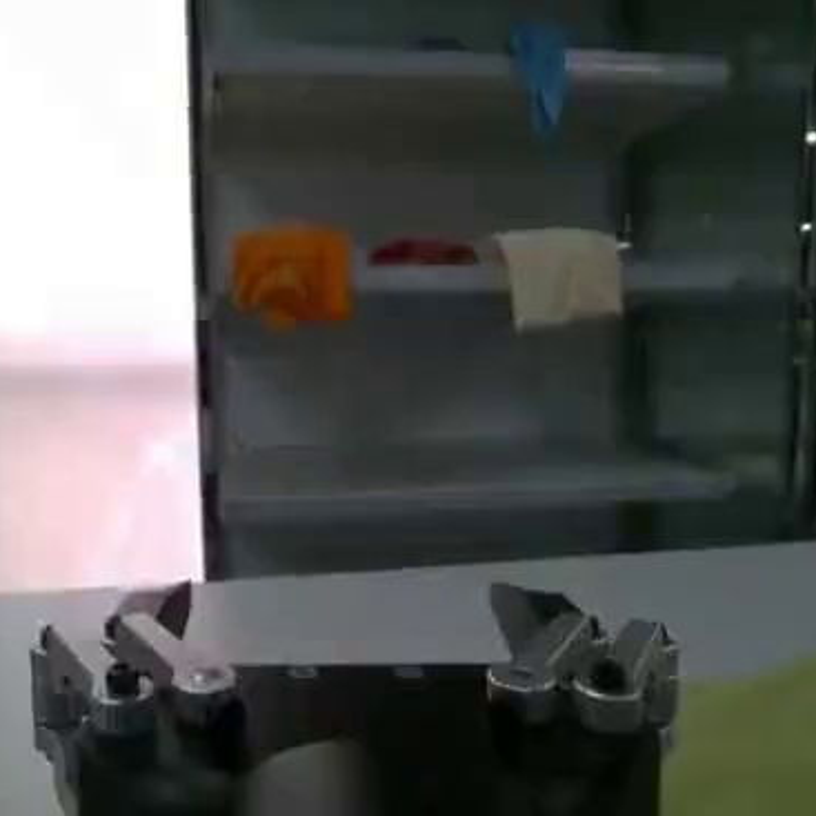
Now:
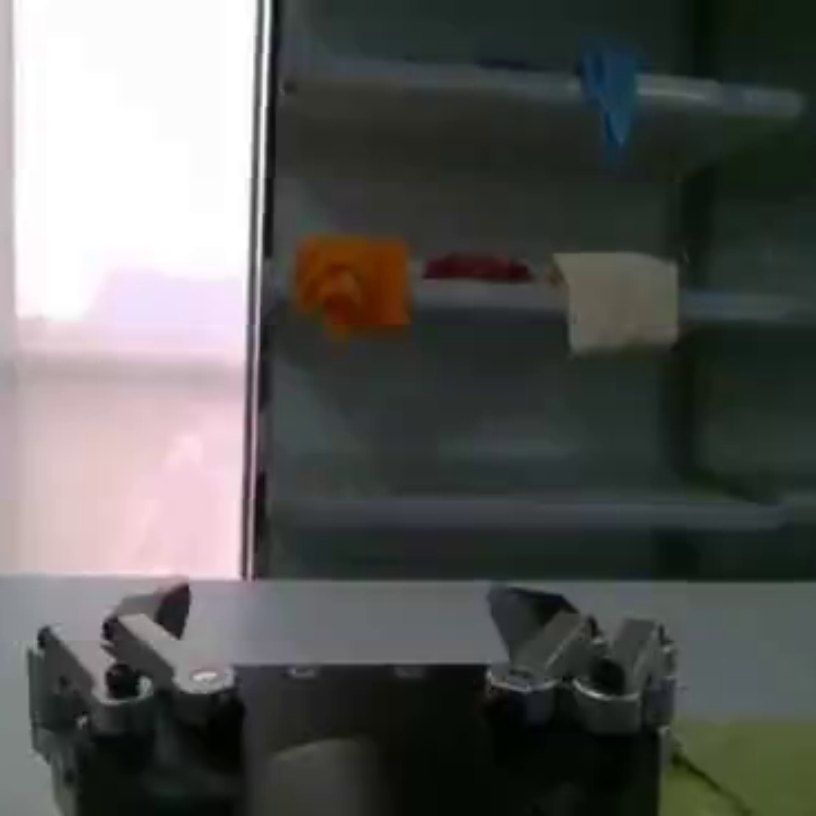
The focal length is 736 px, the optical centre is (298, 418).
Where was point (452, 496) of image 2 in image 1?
[408, 484]
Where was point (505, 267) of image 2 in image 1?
[448, 251]
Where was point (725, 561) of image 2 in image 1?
[684, 529]
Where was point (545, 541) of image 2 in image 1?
[508, 522]
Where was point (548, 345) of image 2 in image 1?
[494, 326]
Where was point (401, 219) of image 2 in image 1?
[343, 207]
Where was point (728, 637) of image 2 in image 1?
[670, 606]
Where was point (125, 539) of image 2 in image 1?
[86, 549]
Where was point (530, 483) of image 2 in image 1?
[486, 465]
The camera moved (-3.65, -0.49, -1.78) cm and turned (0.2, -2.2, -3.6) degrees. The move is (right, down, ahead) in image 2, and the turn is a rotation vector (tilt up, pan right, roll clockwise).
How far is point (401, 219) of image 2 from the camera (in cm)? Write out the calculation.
Same point in image 1: (343, 207)
Lens distortion: small
Without the rotation = (343, 207) rotated by (-0.2, 2.2, 3.6) degrees = (385, 213)
Shift in x = 385 − 401 = -16 px
Pixels from centre = 385 − 298 = 87 px
Depth = (focal length × move right − pixels from centre × move ahead) / shift = (736 × (-3.65) − 87 × (-1.78)) / (-16) = (-2686.4 − (-154.86)) / (-16) = -2531.54 / (-16) = 158.2 cm
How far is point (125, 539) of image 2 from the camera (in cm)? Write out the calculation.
Same point in image 1: (86, 549)
Lens distortion: small
Without the rotation = (86, 549) rotated by (-0.2, 2.2, 3.6) degrees = (108, 538)
Shift in x = 108 − 125 = -17 px
Pixels from centre = 108 − 298 = -190 px
Depth = (focal length × move right − pixels from centre × move ahead) / shift = (736 × (-3.65) − (-190) × (-1.78)) / (-17) = (-2686.4 − 338.2) / (-17) = -3024.6 / (-17) = 177.9 cm
